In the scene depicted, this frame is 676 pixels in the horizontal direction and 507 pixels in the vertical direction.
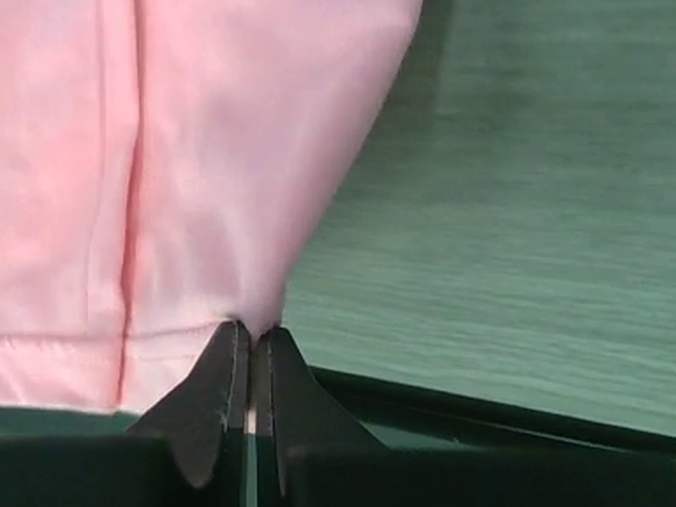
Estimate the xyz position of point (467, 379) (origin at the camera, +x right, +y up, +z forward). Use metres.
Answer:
(0.042, -0.042, 0.232)

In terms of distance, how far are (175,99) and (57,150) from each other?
0.049 meters

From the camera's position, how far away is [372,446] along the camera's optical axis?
0.086 meters

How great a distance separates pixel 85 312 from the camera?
20.2cm

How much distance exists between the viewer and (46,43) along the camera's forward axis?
21.2cm

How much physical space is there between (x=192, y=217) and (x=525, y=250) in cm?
9.6

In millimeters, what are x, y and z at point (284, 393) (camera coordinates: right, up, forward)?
(-8, -20, 99)

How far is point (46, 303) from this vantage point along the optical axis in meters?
0.207

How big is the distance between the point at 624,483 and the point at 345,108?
139mm

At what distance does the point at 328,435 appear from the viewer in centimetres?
8.8

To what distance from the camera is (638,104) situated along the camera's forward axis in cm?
17.9

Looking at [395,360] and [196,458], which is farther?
[395,360]

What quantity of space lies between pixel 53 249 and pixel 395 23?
0.401 ft

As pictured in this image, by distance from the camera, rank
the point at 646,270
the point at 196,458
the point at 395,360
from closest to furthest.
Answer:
the point at 196,458
the point at 646,270
the point at 395,360

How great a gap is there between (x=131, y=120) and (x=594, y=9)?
0.419ft

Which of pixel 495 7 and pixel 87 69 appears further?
pixel 87 69

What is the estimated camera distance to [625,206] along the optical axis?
0.190 metres

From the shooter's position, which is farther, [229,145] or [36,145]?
[36,145]

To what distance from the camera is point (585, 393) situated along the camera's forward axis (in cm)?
21.7

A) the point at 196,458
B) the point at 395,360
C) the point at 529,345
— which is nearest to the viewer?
the point at 196,458

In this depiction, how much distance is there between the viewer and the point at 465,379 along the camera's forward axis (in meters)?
0.232

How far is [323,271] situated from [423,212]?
44mm

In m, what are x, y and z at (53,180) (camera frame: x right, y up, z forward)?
(-0.090, 0.023, 0.211)
